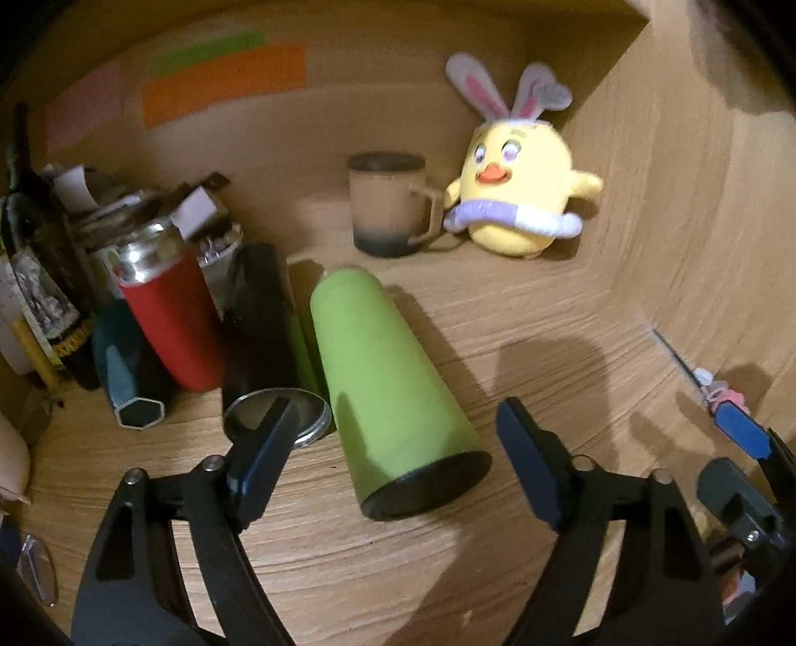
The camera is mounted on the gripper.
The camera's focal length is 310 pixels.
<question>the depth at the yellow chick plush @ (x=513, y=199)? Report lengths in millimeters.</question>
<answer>286 mm</answer>
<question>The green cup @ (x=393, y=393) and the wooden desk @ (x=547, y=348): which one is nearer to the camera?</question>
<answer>the green cup</answer>
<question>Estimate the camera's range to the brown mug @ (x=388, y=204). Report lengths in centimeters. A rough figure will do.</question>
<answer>30 cm</answer>
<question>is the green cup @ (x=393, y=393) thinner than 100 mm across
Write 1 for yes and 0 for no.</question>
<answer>1</answer>
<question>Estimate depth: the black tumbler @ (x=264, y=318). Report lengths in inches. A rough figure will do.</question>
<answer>7 in</answer>
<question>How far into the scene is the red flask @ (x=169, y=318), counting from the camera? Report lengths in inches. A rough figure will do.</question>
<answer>6 in</answer>
